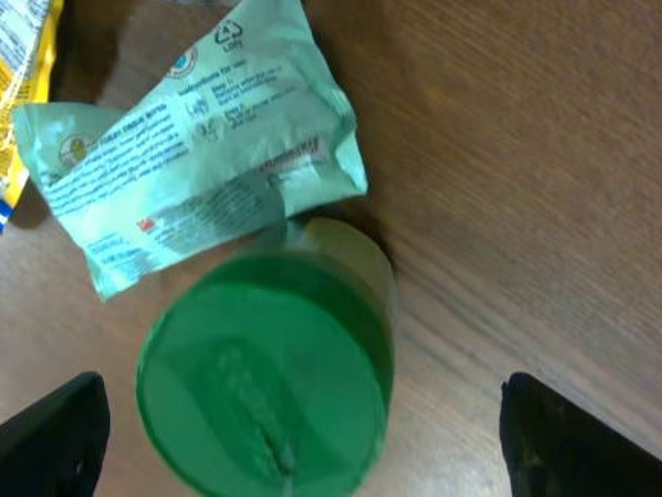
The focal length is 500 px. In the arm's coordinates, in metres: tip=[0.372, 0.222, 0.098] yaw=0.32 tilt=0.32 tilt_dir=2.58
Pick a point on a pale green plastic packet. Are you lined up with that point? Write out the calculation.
Pale green plastic packet: at (167, 176)
Where the gripper would land: (316, 351)
Offset right in the picture ≈ -0.055 m
Offset up in the picture ≈ 0.036 m
Picture right, in the arm's axes = (cos(yaw), sin(yaw)) = (cos(0.32), sin(0.32)) = (0.949, 0.315)
Picture up, in the arm's axes = (-sin(yaw), cos(yaw)) = (-0.315, 0.949)
Move = offset right × picture right + offset up × picture up = -0.055 × (0.949, 0.315) + 0.036 × (-0.315, 0.949) = (-0.064, 0.017) m
New position = tip + move = (0.372, 0.222) + (-0.064, 0.017) = (0.308, 0.239) m
Distance to move = √((-0.064)² + 0.017²) = 0.066 m
Lined up (within 0.02 m)? 0.066 ≥ 0.02, so no
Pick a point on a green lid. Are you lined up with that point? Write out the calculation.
Green lid: at (265, 366)
Where the gripper would land: (316, 351)
Offset right in the picture ≈ -0.012 m
Offset up in the picture ≈ -0.005 m
Picture right, in the arm's axes = (cos(yaw), sin(yaw)) = (cos(0.32), sin(0.32)) = (0.949, 0.315)
Picture up, in the arm's axes = (-sin(yaw), cos(yaw)) = (-0.315, 0.949)
Move = offset right × picture right + offset up × picture up = -0.012 × (0.949, 0.315) + (-0.005) × (-0.315, 0.949) = (-0.010, -0.009) m
New position = tip + move = (0.372, 0.222) + (-0.010, -0.009) = (0.362, 0.213) m
Distance to move = √((-0.010)² + (-0.009)²) = 0.013 m
Lined up (within 0.02 m)? 0.013 < 0.02, so yes
